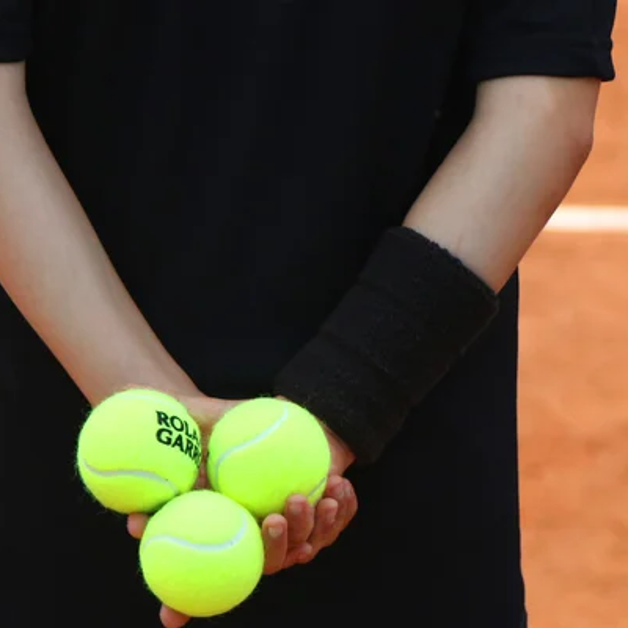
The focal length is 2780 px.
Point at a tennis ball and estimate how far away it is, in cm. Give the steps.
Position in the image: (138, 451)
Opposite edges: (90, 492), (187, 412)
Size in pixels = √((187 - 90)² + (492 - 412)²) = 126 px
True size ≈ 6.7 cm
Depth = focal length × true size / size in pixels = 2780 × 6.7 / 126 = 147.8 cm
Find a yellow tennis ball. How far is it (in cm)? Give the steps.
Position in the image: (201, 554)
Opposite edges: (189, 614), (214, 492)
Size in pixels = √((214 - 189)² + (614 - 492)²) = 125 px
True size ≈ 6.7 cm
Depth = focal length × true size / size in pixels = 2780 × 6.7 / 125 = 149.0 cm
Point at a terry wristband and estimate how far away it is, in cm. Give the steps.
Position in the image: (388, 339)
Opposite edges: (325, 421), (454, 258)
Size in pixels = √((454 - 325)² + (421 - 258)²) = 208 px
True size ≈ 11.4 cm
Depth = focal length × true size / size in pixels = 2780 × 11.4 / 208 = 152.4 cm
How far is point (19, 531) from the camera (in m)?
1.618
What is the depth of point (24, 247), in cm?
151.1
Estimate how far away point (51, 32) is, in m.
1.534
